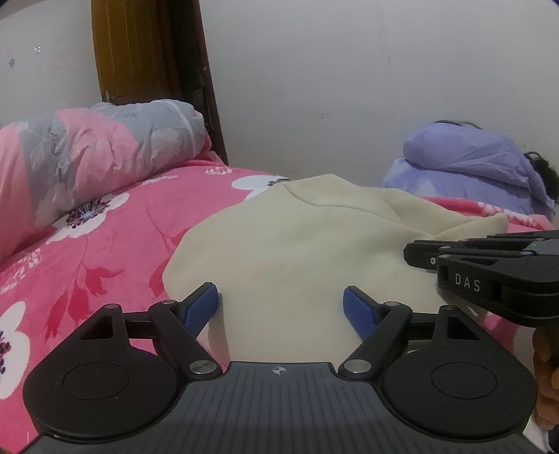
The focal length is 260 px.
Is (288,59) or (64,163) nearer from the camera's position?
(64,163)

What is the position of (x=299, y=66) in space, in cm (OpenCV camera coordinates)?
(8.8, -75.1, 103.7)

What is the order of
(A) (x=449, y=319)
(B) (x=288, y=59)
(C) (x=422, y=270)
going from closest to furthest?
1. (A) (x=449, y=319)
2. (C) (x=422, y=270)
3. (B) (x=288, y=59)

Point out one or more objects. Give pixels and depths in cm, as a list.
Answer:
- cream garment [297,251]: 17.2 cm
- white wall [349,87]: 92.2 cm

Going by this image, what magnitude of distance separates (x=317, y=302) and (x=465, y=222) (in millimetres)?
149

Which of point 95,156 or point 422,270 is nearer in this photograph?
point 422,270

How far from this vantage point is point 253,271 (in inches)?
6.35

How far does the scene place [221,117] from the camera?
1.627 metres

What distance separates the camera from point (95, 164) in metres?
0.499

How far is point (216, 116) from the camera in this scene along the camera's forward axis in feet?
5.425

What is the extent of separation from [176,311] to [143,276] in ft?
0.671

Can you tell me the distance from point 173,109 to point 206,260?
66.6 cm

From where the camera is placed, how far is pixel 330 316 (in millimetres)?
135

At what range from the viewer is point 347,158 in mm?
1097

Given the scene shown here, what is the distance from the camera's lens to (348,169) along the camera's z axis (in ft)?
3.671

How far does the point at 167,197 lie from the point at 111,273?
0.740ft

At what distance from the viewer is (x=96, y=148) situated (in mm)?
505

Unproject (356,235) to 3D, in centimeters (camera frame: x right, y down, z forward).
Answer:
(5.4, 0.6, 17.9)
